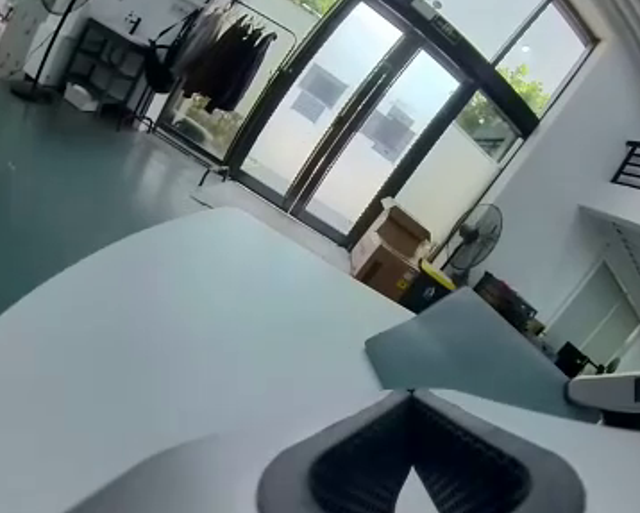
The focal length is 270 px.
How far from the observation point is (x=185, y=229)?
12.48 inches

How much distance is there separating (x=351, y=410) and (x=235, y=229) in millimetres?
279

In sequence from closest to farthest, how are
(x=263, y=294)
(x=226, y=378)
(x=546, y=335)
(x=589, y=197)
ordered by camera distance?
1. (x=226, y=378)
2. (x=263, y=294)
3. (x=589, y=197)
4. (x=546, y=335)

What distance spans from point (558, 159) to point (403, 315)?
10.790 ft

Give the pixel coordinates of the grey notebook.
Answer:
(488, 349)

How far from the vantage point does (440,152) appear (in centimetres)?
261.9

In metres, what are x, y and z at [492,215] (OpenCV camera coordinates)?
(1.759, -0.448, 2.396)

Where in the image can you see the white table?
(158, 356)

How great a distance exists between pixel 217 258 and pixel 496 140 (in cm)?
332.8

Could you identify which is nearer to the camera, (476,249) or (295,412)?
(295,412)

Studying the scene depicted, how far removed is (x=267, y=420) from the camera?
0.180 metres

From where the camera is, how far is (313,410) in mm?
209

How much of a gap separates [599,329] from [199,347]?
5912 millimetres

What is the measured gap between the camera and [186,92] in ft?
6.763

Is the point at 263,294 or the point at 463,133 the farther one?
the point at 463,133

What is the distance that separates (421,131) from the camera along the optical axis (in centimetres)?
257.2

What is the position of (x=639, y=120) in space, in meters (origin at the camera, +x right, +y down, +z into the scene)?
(4.104, -1.986, 1.762)

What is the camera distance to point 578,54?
6.292 feet

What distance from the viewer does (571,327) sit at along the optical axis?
306.8 cm
